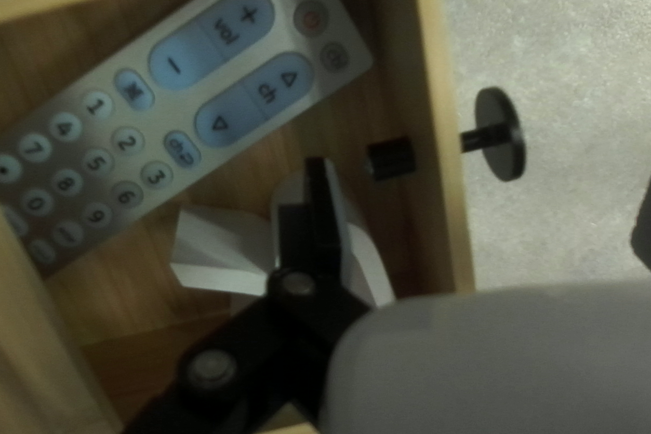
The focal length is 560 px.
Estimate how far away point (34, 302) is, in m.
0.144
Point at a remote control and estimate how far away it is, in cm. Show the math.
Position in the image: (197, 70)
Opposite edges: (131, 42), (213, 169)
Apparent size = √((213 − 131)² + (169 − 42)²) = 151 px
Actual size ≈ 4.8 cm
Depth = focal length × actual size ÷ apparent size = 560 × 4.8 ÷ 151 = 17.8 cm
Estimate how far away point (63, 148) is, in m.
0.180
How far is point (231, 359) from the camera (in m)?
0.096
